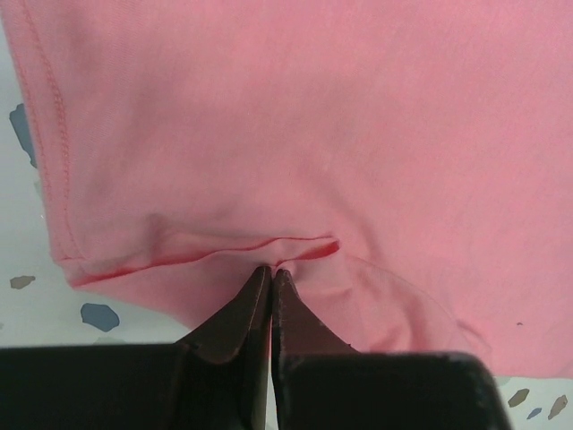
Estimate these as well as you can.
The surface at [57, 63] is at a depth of 110 mm.
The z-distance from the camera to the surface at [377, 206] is 153 mm.
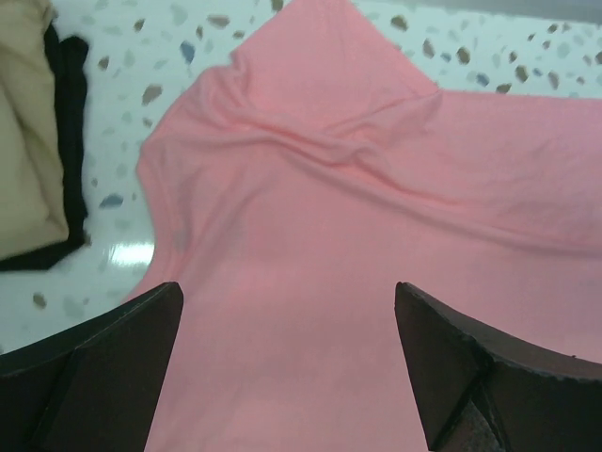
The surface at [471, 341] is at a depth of 86 mm.
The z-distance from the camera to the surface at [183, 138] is 329 mm.
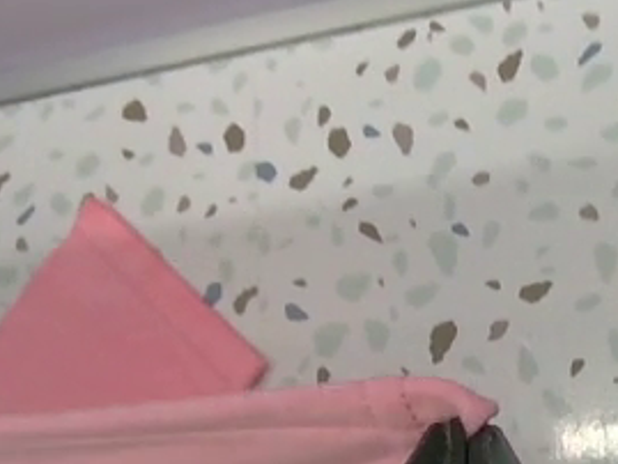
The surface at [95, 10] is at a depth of 626 mm.
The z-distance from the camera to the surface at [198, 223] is 583 mm.
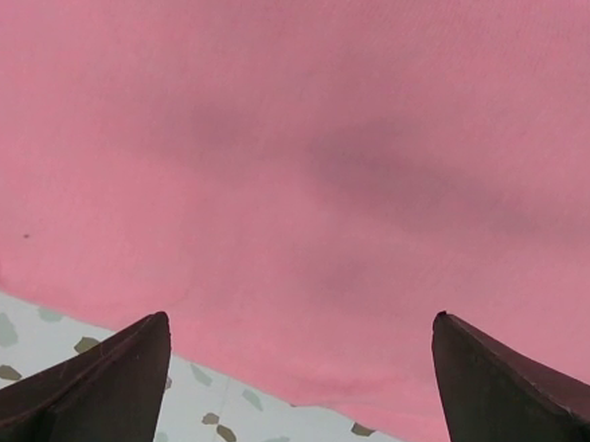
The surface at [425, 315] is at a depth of 226 mm.
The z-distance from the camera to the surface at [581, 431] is 68 mm.
